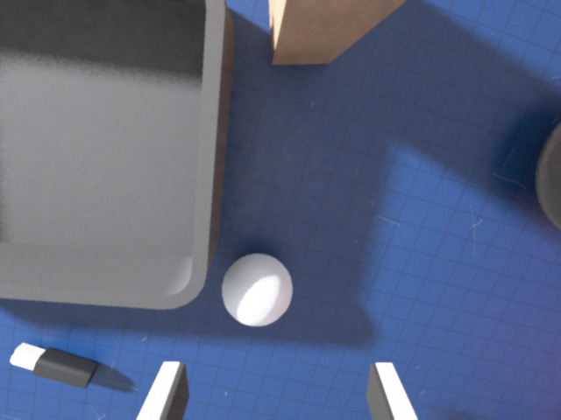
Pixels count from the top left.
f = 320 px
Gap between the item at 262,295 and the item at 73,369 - 10.9 centimetres
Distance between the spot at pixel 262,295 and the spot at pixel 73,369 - 14.6 centimetres
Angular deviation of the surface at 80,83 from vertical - 90 deg
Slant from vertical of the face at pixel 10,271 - 0 deg
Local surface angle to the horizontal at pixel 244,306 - 20 deg
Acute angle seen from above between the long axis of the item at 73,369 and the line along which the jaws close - 24 deg
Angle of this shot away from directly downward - 16 deg
